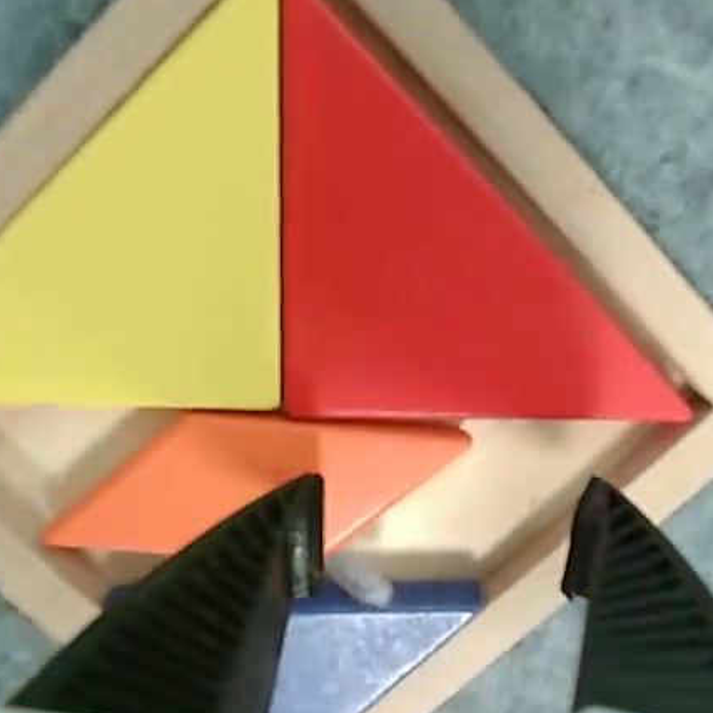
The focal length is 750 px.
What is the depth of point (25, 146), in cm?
11.4
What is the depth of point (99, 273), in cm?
11.8
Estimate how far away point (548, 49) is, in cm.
12.2
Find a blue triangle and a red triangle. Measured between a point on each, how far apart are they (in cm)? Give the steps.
Blue triangle: pixel (346, 650), depth ≈ 13.4 cm
Red triangle: pixel (428, 306), depth ≈ 12.0 cm
Difference across the image ≈ 6.2 cm
Depth difference = 13.4 - 12.0 = 1.4 cm
Straight-line distance = sqrt(difference across the image^2 + depth difference^2) = sqrt(6.2^2 + 1.4^2) = 6.4 cm
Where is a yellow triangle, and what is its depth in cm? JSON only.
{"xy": [127, 289], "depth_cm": 11.9}
